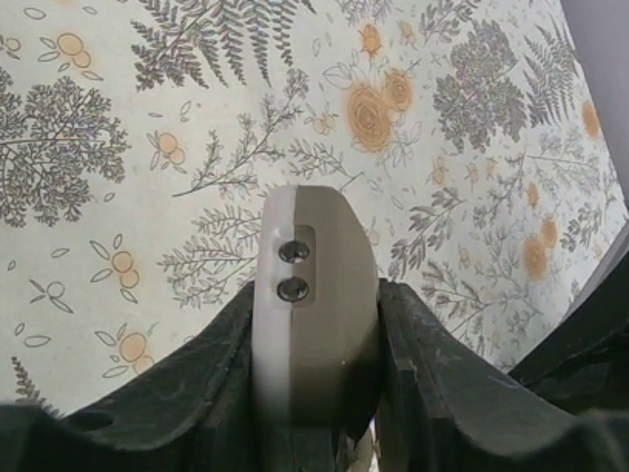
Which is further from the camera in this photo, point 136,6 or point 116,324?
point 136,6

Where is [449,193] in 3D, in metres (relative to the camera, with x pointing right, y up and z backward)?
(0.098, 0.031, -0.475)

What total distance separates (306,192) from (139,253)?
190mm

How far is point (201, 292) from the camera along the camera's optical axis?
316mm

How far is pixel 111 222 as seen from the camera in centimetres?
28.9

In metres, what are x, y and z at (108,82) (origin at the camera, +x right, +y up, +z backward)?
(-0.091, 0.068, -0.296)

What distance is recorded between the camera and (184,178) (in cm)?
31.8

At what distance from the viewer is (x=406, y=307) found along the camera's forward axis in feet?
0.410

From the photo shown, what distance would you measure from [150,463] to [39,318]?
9.19 inches

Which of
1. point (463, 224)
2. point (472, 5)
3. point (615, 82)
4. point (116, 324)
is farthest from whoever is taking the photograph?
point (615, 82)

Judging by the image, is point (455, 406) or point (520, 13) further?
point (520, 13)

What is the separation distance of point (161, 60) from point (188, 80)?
0.66 inches

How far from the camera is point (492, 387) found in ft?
0.285

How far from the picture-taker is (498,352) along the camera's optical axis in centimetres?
49.4

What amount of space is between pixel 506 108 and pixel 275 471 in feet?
1.633

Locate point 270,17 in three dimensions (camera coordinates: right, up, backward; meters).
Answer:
(-0.025, 0.123, -0.371)

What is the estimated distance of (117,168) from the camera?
294mm

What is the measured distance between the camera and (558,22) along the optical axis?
65.8 cm

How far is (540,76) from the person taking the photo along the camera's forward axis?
0.609 meters

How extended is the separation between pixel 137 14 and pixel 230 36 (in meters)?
0.054

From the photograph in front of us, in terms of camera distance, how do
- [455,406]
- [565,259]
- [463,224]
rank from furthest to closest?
[565,259]
[463,224]
[455,406]

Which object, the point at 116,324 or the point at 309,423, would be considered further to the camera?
the point at 116,324

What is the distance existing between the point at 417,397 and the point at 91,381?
0.218m
